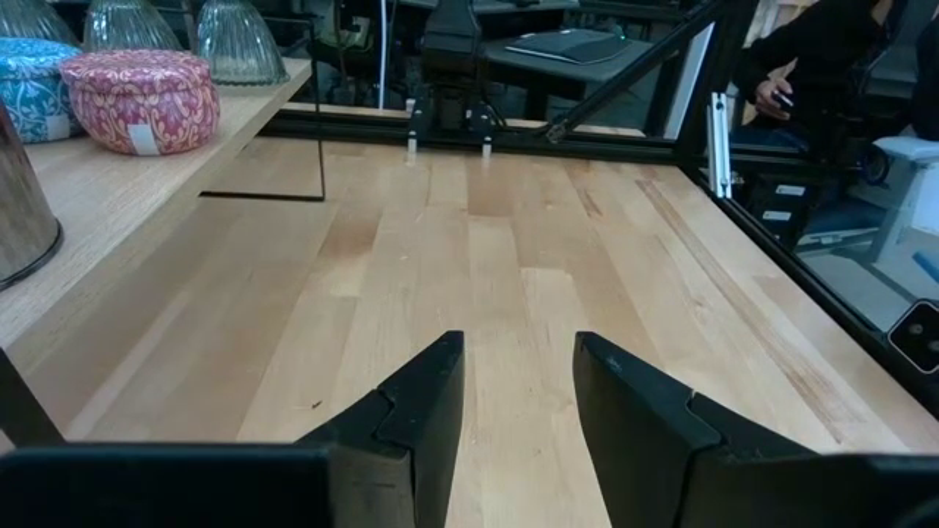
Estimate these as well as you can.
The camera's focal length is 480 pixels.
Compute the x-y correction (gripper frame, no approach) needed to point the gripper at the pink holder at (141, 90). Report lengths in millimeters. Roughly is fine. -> left by 165; up by 59
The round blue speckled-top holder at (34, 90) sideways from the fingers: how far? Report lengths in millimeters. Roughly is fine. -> left by 219
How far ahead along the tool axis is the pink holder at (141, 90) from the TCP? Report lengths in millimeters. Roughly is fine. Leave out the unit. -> 136
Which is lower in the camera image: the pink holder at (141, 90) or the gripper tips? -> the gripper tips
